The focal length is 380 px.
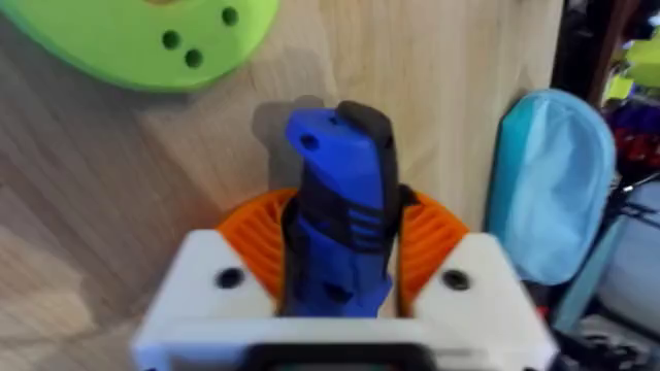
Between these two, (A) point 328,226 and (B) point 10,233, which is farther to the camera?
(A) point 328,226

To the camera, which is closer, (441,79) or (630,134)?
(441,79)

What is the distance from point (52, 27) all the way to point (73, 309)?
102 millimetres

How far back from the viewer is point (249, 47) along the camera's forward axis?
0.13 meters

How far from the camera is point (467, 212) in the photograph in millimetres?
386

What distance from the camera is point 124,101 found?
0.422ft

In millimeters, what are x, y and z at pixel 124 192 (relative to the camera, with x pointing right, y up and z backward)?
(-78, -5, -139)

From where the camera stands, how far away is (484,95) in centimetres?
32.1

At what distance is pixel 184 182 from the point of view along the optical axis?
0.508 feet

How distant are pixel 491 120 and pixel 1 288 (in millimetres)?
351

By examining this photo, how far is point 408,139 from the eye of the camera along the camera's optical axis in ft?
0.86

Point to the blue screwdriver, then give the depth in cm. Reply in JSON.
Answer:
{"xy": [340, 196], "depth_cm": 16.5}

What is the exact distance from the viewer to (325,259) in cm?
17.5

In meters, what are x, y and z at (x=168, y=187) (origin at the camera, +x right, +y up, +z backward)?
(-0.066, -0.003, -0.151)

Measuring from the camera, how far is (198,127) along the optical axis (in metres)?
0.15

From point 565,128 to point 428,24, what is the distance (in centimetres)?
19.3

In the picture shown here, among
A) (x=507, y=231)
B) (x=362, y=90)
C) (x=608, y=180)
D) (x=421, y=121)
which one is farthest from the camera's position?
(x=507, y=231)

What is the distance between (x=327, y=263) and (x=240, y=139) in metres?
0.07
